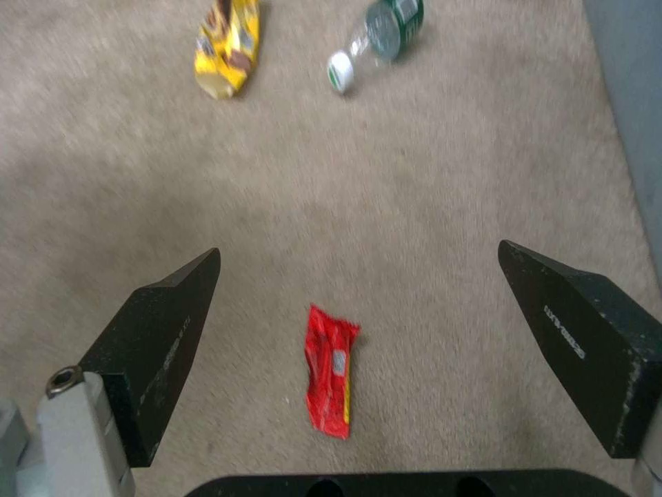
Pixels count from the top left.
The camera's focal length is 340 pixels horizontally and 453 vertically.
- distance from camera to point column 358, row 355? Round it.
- 0.29 m
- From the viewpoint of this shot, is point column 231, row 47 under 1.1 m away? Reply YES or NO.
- YES
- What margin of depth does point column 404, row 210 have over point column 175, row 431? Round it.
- 0.10 m
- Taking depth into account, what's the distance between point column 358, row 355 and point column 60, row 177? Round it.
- 0.37 m
